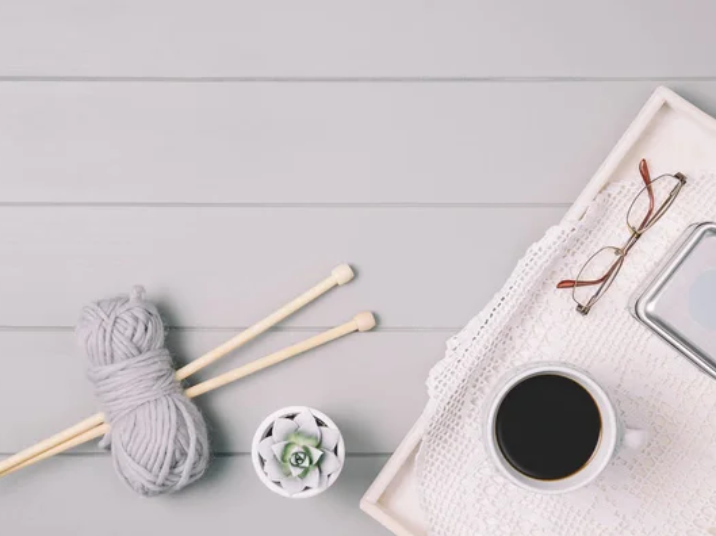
sensor-to-red-brown eyeglass frame near (630, 241) distance (centimeters) = 100.1
the white ceramic planter near (268, 432) observed depth (centimeters) = 99.9
est. distance the wooden knitting needle near (182, 372) to the ball of gray yarn near (141, 395) (centimeters) = 4.8
depth at the ball of gray yarn near (141, 395) (centimeters) = 100.8
point (3, 127) camera range (centimeters) = 109.0
sensor-to-wooden knitting needle near (182, 372) distance (centimeters) = 104.4
depth to the white coffee cup near (604, 445) (centimeters) = 90.9
